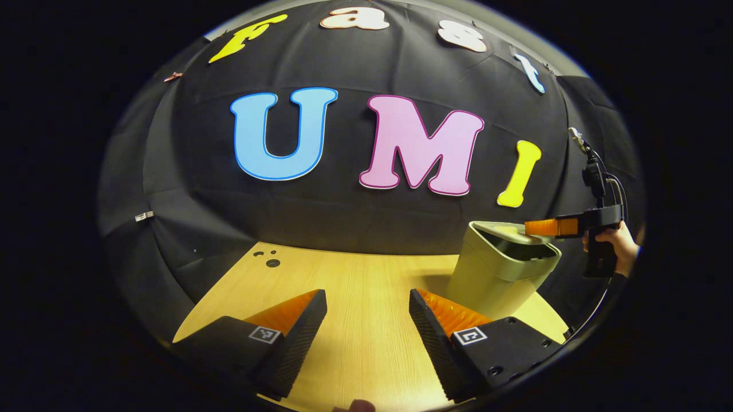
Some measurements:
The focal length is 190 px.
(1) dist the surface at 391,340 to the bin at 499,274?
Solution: approximately 28.9 centimetres
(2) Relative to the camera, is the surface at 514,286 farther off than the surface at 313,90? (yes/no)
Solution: no
